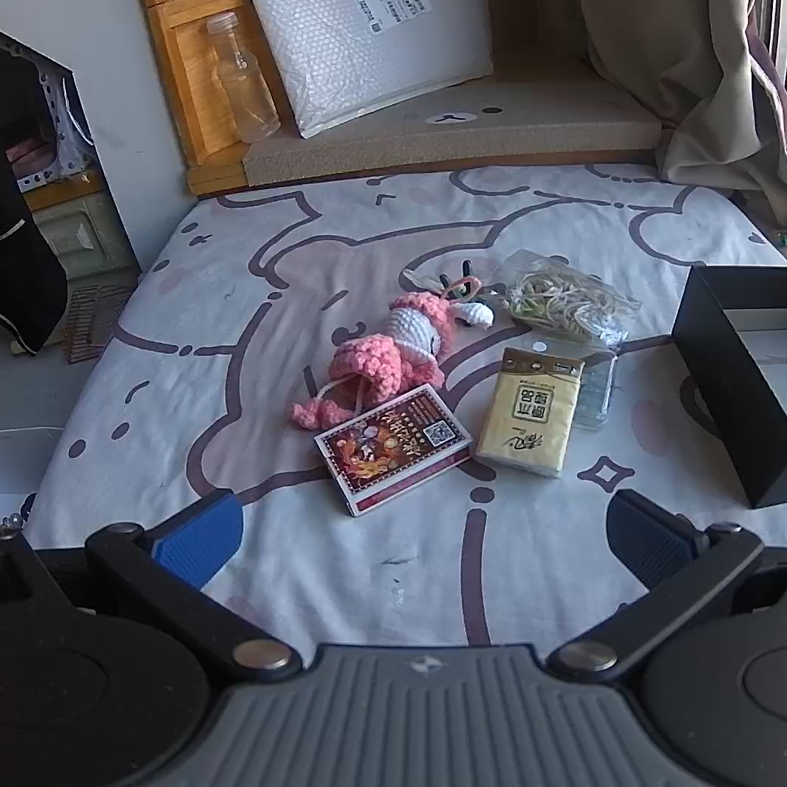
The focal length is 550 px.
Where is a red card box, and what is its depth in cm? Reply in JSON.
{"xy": [393, 449], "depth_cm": 34.4}
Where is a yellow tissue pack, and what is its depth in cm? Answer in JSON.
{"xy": [530, 414], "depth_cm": 33.4}
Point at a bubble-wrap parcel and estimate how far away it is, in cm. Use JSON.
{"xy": [363, 15], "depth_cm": 65.7}
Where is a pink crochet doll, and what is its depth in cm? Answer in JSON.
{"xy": [386, 355], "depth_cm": 35.9}
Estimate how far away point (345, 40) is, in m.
0.656
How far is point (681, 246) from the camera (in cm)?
51.8
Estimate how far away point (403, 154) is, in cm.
65.5
